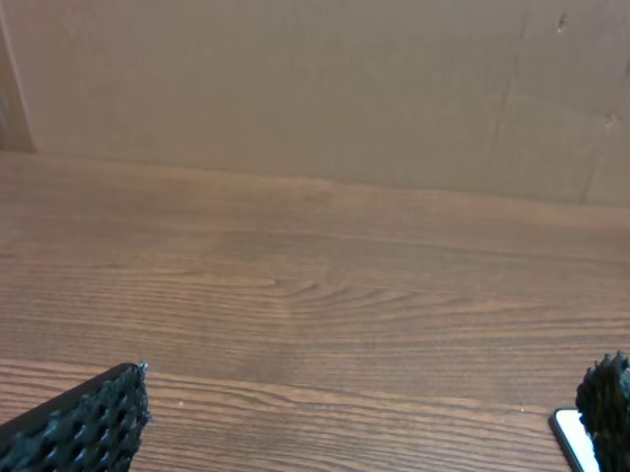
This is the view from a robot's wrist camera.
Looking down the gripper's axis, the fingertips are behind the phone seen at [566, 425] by 125 mm.
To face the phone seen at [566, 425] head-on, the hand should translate 141 mm to the right and 163 mm down.
